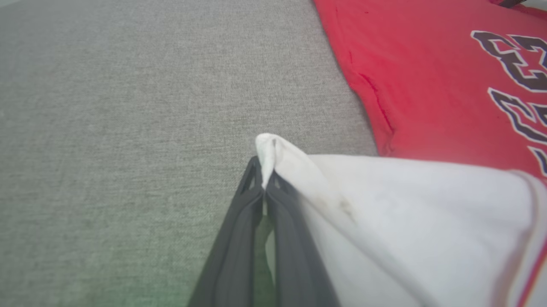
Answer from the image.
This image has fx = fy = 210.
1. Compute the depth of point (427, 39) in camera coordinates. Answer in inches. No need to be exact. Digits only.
7
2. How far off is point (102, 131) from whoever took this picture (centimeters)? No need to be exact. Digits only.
12
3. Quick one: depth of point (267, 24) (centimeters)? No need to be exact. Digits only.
18
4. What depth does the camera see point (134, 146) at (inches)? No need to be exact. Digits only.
4
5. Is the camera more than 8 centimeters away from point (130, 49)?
yes
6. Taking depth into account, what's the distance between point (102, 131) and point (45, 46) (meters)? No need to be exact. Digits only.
0.13
